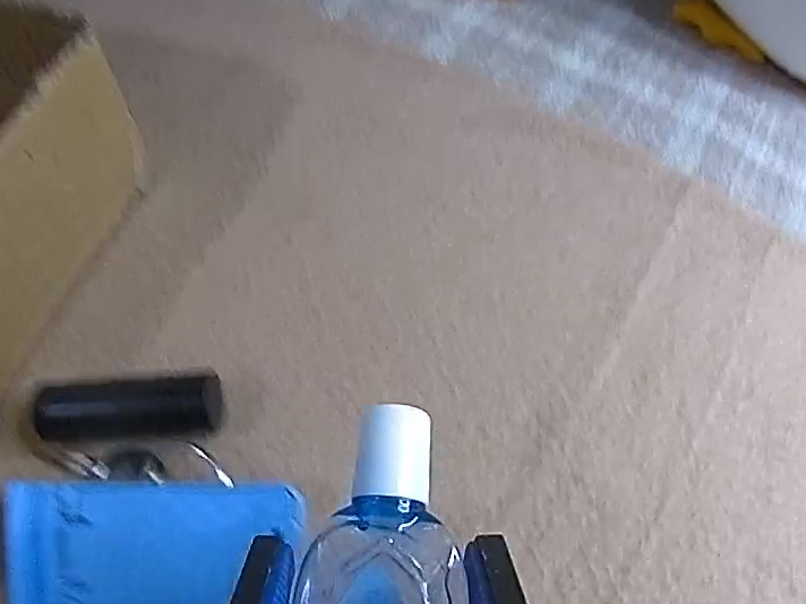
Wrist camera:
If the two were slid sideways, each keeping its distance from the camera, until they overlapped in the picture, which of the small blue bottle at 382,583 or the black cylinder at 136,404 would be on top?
The small blue bottle
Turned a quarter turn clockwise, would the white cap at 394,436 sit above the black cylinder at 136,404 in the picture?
No
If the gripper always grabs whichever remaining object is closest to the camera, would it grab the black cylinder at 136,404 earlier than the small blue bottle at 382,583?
No
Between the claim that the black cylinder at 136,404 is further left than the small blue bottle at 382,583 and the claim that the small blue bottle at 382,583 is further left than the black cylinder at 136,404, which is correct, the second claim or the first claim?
The first claim
